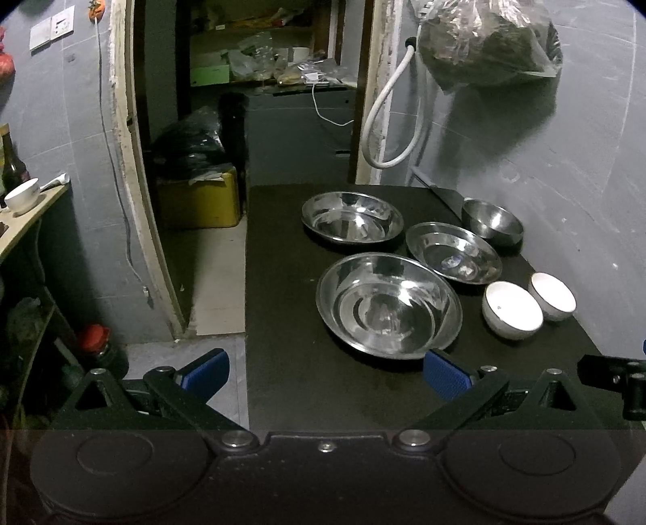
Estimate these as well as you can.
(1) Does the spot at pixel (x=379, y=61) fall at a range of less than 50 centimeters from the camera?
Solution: No.
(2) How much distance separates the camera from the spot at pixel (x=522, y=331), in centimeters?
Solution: 29.4
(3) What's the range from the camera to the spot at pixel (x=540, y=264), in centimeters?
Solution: 44.6
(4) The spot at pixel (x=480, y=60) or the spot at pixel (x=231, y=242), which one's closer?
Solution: spot at pixel (x=480, y=60)
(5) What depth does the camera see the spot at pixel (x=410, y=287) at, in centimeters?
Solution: 37.3
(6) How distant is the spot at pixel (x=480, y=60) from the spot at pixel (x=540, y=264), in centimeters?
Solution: 37.2
